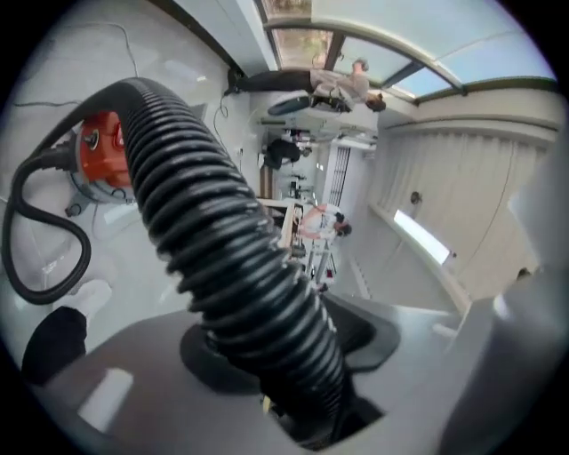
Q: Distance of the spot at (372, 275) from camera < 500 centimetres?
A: yes
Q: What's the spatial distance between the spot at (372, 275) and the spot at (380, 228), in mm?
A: 1159 millimetres
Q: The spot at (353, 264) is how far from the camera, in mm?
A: 3799 millimetres
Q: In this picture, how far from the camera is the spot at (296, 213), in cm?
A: 152.6 centimetres
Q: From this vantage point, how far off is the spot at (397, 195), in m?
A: 2.253 metres
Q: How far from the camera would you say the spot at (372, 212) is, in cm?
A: 317.8 centimetres
